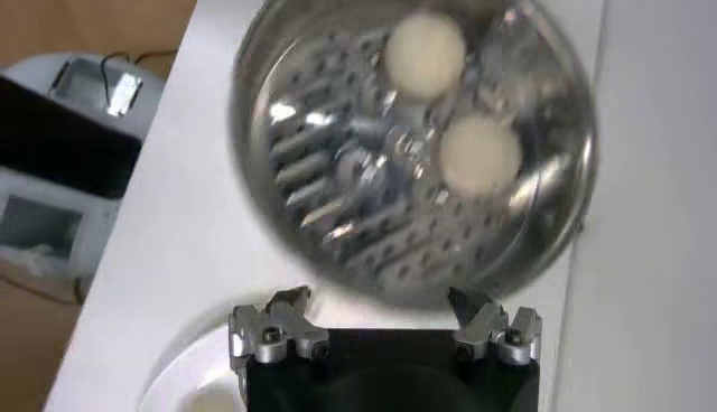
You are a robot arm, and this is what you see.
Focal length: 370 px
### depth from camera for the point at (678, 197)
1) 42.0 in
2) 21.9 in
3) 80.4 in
2) 21.9 in

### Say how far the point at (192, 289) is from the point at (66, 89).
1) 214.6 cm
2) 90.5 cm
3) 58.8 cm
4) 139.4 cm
2) 90.5 cm

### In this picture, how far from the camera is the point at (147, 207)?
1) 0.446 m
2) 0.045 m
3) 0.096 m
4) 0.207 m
1) 0.446 m

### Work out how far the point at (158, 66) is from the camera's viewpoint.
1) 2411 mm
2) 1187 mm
2) 1187 mm

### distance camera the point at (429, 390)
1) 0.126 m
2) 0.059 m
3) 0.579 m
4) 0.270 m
1) 0.126 m

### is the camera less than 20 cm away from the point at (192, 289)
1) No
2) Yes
1) No

